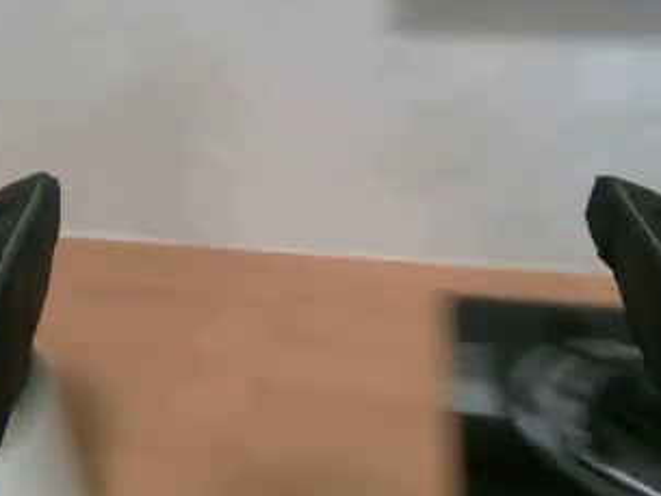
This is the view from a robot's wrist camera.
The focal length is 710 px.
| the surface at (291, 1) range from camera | 75.6 centimetres |
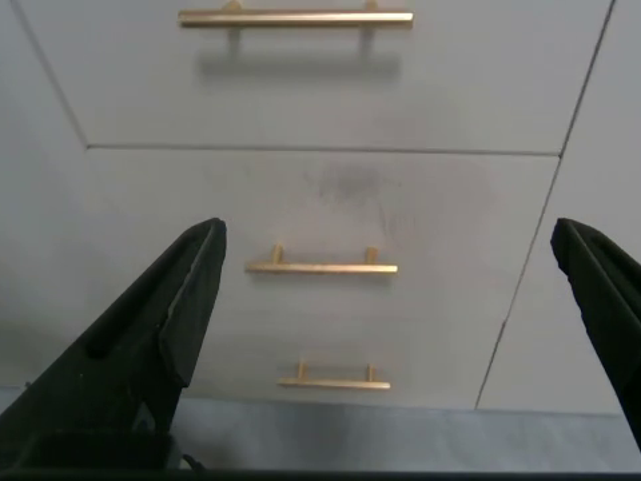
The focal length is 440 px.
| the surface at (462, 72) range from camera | 30.9 centimetres |
